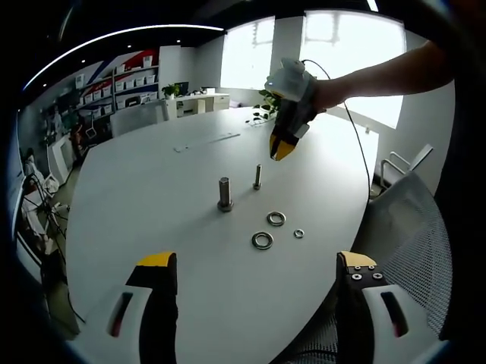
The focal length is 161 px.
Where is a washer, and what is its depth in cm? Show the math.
Position in the image: (262, 240)
Edge pixels: (251, 241), (273, 241)
Span in the image = 273 − 251 = 22 px
Real span ≈ 3.6 cm
Depth = focal length × real span / span in the image = 161 × 3.6 / 22 = 26.3 cm
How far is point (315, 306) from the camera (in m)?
0.164
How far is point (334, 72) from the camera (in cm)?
207.6
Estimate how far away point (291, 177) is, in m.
0.431
